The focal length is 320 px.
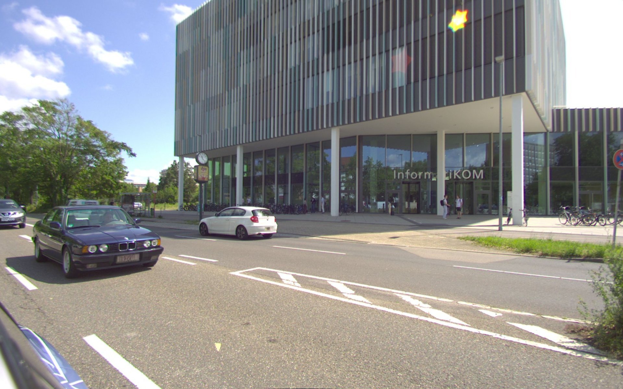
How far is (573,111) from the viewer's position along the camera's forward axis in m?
30.6

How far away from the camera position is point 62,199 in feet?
157

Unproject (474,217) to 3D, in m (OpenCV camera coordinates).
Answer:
(14.61, 2.03, 28.10)

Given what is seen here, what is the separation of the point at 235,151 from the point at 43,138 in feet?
101

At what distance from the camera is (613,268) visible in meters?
7.89

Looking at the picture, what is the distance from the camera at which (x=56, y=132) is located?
4673 cm

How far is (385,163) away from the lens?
32380 mm

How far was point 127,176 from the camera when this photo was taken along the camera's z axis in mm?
64570

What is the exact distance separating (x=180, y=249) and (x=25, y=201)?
6826 cm

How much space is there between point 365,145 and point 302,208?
36.7 feet

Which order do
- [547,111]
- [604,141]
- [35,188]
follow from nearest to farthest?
[547,111] < [604,141] < [35,188]

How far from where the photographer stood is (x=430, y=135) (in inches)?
1288

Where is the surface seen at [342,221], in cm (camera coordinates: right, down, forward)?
(276, 210, 2504)

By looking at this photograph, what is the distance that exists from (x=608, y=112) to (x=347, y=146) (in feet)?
81.6

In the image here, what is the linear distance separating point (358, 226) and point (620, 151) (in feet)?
41.4

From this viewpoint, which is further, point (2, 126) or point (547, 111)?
point (2, 126)

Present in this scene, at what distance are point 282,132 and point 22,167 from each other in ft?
166

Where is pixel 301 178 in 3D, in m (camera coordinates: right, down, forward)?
(-0.56, -1.70, 38.57)

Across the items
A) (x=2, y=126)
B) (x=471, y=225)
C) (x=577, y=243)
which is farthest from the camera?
(x=2, y=126)

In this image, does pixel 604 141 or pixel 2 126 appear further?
pixel 2 126

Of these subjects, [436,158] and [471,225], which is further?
[436,158]

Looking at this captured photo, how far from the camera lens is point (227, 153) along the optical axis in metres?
44.4

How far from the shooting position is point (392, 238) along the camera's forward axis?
14.5 m
